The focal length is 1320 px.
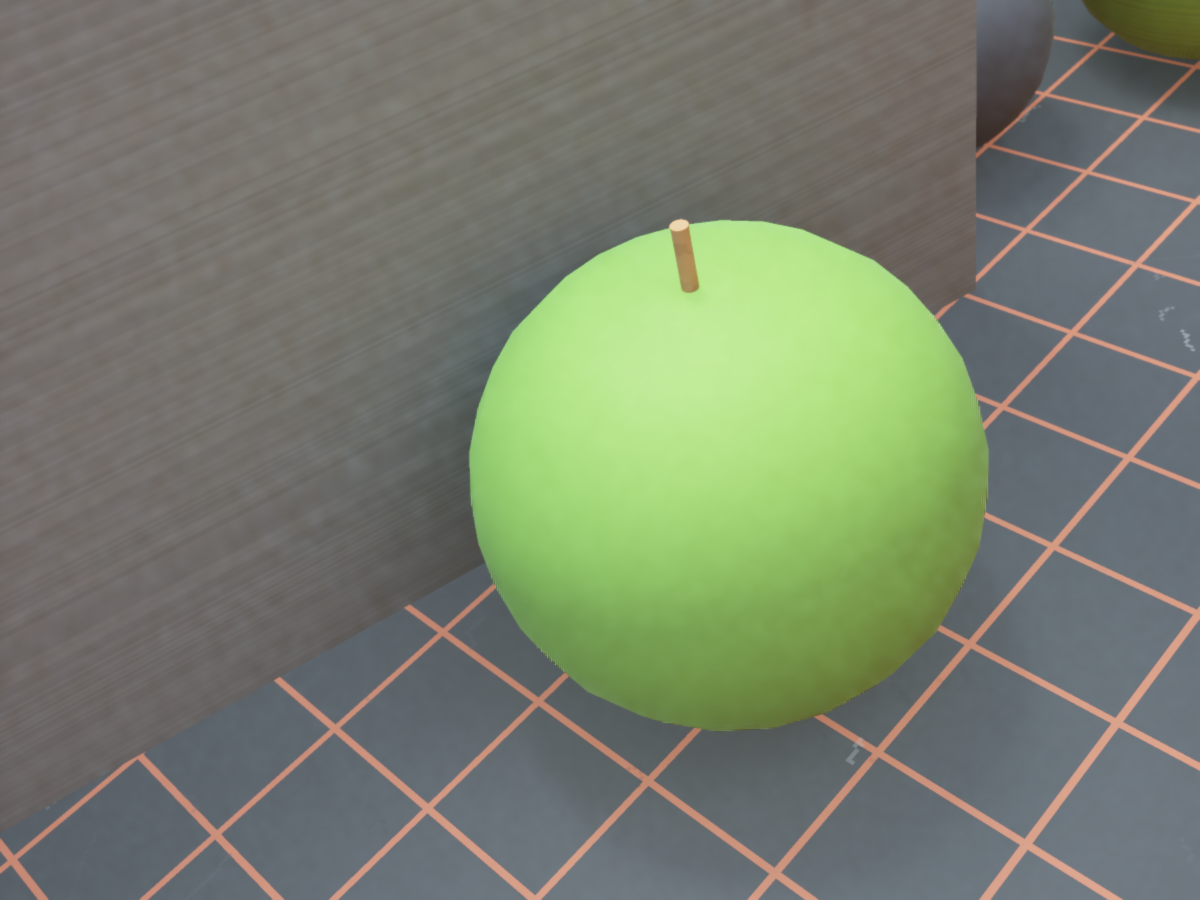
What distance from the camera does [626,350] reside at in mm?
174

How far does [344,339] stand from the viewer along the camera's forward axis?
206mm

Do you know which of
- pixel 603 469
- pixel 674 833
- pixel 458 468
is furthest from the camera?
pixel 458 468

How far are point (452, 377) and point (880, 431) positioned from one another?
0.081 metres

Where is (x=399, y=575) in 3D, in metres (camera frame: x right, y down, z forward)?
(-0.036, 0.023, 0.239)

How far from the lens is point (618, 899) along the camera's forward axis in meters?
0.194

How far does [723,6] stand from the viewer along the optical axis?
20.8cm

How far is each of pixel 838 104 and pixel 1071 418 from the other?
73 millimetres

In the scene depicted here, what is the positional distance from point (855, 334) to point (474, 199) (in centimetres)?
6.6

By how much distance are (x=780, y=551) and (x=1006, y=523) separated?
8.2 centimetres

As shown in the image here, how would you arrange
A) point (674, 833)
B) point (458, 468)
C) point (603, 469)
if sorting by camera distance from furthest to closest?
point (458, 468) > point (674, 833) > point (603, 469)

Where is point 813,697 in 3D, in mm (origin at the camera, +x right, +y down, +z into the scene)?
(29, 34, 181)

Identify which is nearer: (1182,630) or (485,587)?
(1182,630)

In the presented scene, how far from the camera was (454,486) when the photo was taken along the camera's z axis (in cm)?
23.4

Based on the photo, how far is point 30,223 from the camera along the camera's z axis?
0.172m

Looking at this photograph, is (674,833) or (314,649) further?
(314,649)

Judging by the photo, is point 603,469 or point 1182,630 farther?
point 1182,630

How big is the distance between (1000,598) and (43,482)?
0.152 meters

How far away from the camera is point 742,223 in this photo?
0.644ft

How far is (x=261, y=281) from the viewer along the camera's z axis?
0.193 meters

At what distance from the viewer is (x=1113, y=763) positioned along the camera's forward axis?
0.639ft

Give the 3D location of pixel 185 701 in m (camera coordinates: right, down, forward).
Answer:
(-0.072, 0.044, 0.230)

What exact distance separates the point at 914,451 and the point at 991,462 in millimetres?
78
